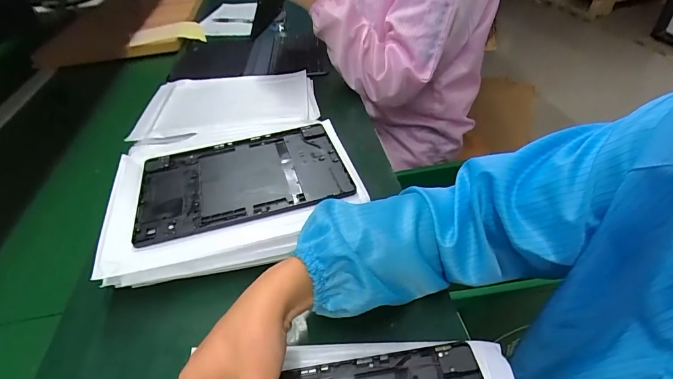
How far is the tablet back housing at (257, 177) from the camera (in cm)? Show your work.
Endpoints: (134, 222), (347, 169)
Real span ~ 26.6 cm
Span in the image = sqrt((347 - 134)**2 + (222 - 169)**2) = 219 px
Focal length ~ 370 px
Distance from the camera = focal length * real span / span in the image = 370 * 26.6 / 219 = 44.9 cm
